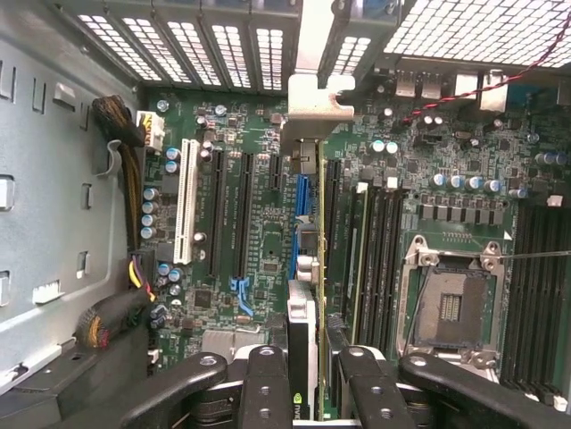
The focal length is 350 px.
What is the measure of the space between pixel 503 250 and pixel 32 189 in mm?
294

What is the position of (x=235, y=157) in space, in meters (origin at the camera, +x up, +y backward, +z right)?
(0.044, -0.253, -0.035)

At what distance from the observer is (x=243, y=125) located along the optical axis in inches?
9.94

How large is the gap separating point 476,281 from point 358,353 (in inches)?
7.36

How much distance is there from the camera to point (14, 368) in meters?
0.148

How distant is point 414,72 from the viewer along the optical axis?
23.5cm

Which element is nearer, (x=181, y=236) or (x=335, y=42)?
(x=335, y=42)

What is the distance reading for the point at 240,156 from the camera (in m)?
0.252

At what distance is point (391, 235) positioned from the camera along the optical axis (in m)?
0.253

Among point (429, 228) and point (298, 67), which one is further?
point (429, 228)

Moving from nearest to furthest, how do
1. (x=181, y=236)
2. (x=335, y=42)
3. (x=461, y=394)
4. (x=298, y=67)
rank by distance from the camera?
(x=461, y=394), (x=335, y=42), (x=298, y=67), (x=181, y=236)

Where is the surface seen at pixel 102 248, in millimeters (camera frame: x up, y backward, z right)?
(-18, -217, -113)

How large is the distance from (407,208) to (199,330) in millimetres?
176

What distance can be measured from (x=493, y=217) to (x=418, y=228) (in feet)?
0.176

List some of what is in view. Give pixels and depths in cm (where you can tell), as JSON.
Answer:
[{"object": "gpu", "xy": [307, 269]}, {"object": "motherboard", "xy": [260, 232], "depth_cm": 25.5}, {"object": "open CPU socket", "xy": [451, 309], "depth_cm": 25.7}]

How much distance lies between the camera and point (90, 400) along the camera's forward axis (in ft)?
0.544

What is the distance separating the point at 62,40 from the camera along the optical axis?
162mm

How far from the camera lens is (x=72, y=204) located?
7.19 inches
